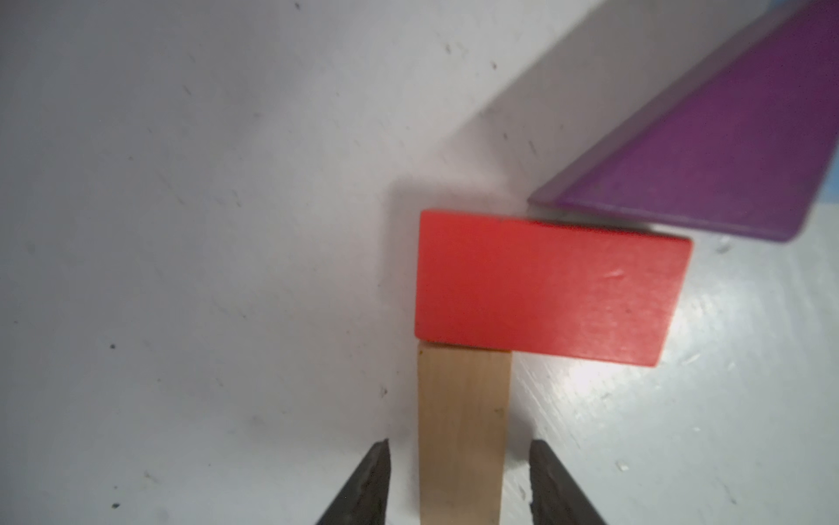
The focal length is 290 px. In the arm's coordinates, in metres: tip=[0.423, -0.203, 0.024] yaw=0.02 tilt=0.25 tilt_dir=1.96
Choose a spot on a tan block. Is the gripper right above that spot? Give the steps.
Tan block: at (462, 432)
Spot straight below the gripper: (437, 441)
Offset right in the image ≈ 0.008 m
Offset up in the image ≈ 0.012 m
Image right, in the arm's axes = (cos(yaw), sin(yaw)) = (cos(0.02), sin(0.02)) = (1.000, 0.020)
Image up, in the arm's axes = (-sin(yaw), cos(yaw)) = (-0.020, 1.000)
Move = offset right · image right + offset up · image up = 0.008 · (1.000, 0.020) + 0.012 · (-0.020, 1.000) = (0.008, 0.012) m
New position = tip + move = (0.423, -0.203) + (0.008, 0.012) = (0.431, -0.191) m
Distance to move = √(0.008² + 0.012²) = 0.014 m
Lined up (within 0.02 m)? 0.014 < 0.02, so yes
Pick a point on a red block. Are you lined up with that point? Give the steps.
Red block: at (545, 287)
Spot straight below the gripper: (437, 441)
Offset right in the image ≈ 0.027 m
Offset up in the image ≈ 0.052 m
Image right, in the arm's axes = (cos(yaw), sin(yaw)) = (cos(0.02), sin(0.02)) = (1.000, 0.020)
Image up, in the arm's axes = (-sin(yaw), cos(yaw)) = (-0.020, 1.000)
Move = offset right · image right + offset up · image up = 0.027 · (1.000, 0.020) + 0.052 · (-0.020, 1.000) = (0.026, 0.053) m
New position = tip + move = (0.423, -0.203) + (0.026, 0.053) = (0.449, -0.150) m
Distance to move = √(0.026² + 0.053²) = 0.059 m
Lined up (within 0.02 m)? 0.059 ≥ 0.02, so no
